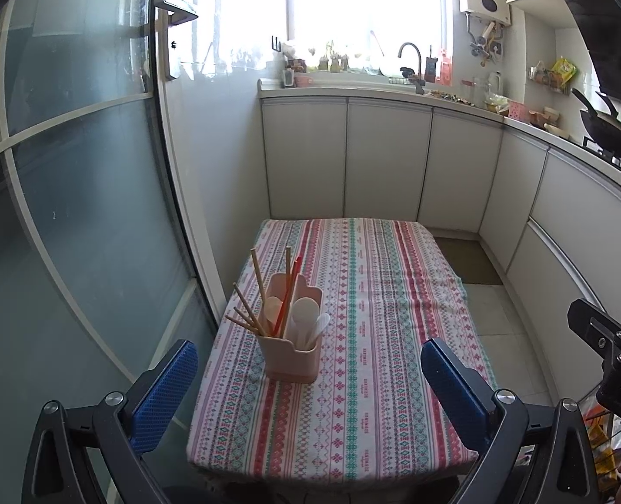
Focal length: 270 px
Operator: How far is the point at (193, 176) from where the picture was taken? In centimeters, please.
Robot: The distance from the camera to the point at (193, 176) is 44.9 cm.
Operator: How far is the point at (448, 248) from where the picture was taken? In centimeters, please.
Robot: The distance from the camera to the point at (448, 248) is 134.2 cm.
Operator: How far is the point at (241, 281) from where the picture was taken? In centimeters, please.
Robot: The distance from the camera to the point at (241, 281) is 69.4 cm.
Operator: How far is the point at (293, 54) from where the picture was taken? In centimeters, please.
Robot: The distance from the camera to the point at (293, 54) is 136.0 cm.
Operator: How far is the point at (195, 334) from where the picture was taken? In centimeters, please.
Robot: The distance from the camera to the point at (195, 334) is 49.6 cm.
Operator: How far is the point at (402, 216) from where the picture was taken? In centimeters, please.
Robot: The distance from the camera to the point at (402, 216) is 135.8 cm.
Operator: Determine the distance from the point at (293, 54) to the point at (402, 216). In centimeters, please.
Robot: The actual distance between the point at (293, 54) and the point at (402, 216) is close to 122.6 cm.
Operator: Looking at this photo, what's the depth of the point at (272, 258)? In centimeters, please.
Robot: The point at (272, 258) is at a depth of 77.0 cm.
